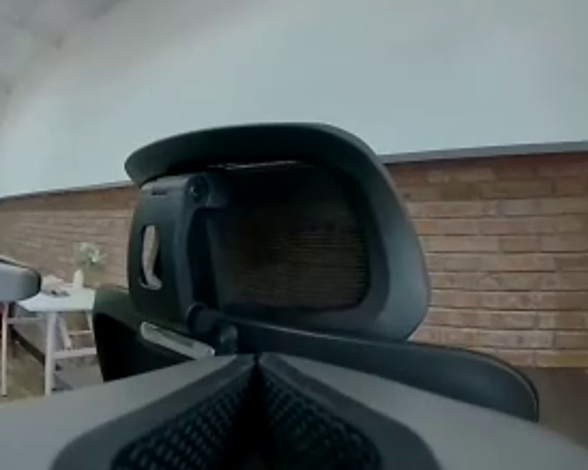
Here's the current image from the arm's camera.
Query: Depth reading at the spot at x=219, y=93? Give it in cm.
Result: 132 centimetres, roughly.
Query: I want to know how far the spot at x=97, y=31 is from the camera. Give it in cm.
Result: Approximately 198 centimetres.
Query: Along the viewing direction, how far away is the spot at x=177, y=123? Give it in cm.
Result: Roughly 143 centimetres.
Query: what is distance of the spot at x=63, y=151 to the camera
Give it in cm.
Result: Depth: 196 centimetres.
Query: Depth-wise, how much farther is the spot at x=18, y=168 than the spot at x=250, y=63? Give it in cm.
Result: The gap is 112 centimetres.
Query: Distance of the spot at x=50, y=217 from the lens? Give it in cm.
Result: Approximately 213 centimetres.
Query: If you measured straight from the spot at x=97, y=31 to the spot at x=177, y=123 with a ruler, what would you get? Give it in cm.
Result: Just about 154 centimetres.
